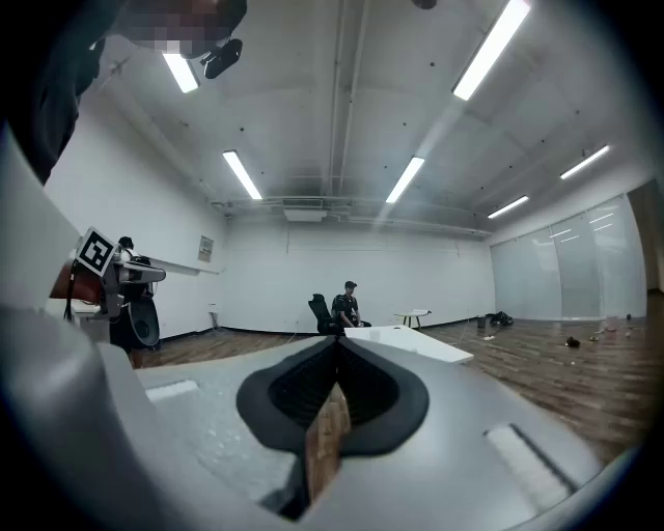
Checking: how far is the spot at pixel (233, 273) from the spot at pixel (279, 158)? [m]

2.759 m

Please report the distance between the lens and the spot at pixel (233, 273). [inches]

133.7 in

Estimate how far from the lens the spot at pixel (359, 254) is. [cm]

369.0 cm

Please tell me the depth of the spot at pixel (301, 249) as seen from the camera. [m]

3.613 m

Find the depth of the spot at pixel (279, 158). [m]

2.278 m

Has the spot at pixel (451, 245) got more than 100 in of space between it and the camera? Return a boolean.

true

